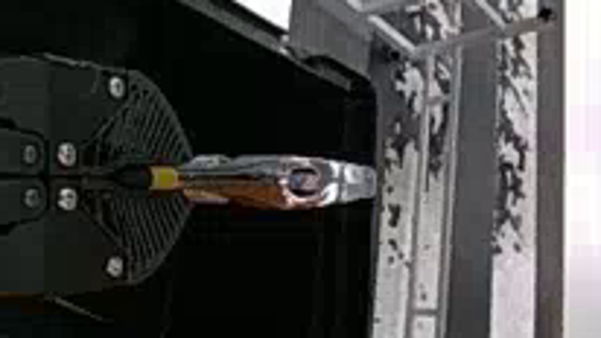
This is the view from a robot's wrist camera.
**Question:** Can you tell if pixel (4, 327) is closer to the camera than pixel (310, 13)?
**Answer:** yes

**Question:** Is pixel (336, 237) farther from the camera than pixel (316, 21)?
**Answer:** no

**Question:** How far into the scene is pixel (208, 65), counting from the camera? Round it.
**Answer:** 35 cm

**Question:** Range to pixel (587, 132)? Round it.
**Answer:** 112 cm

